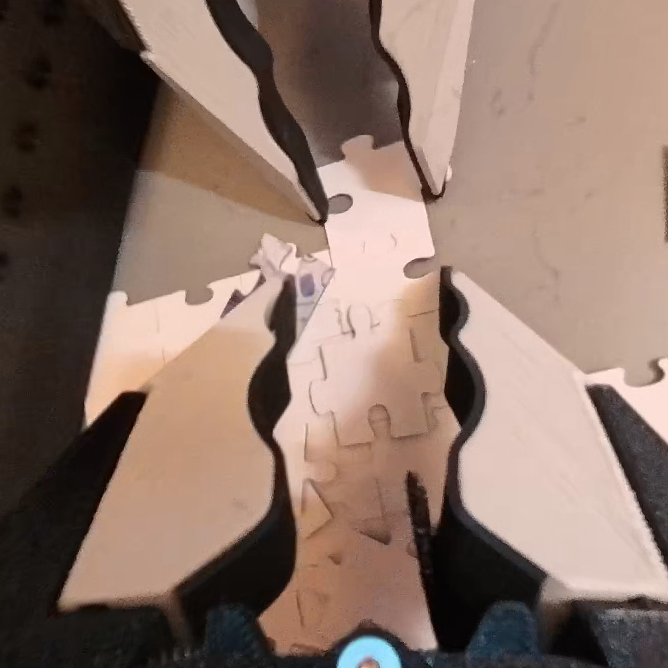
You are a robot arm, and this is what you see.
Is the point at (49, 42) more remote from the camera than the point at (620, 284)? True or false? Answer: true
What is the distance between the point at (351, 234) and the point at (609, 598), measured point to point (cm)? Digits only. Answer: 12.6
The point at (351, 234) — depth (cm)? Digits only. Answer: 16.7
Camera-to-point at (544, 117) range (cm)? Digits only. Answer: 15.2
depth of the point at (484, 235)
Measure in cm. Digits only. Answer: 15.4
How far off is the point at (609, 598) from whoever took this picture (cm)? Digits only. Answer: 6.0
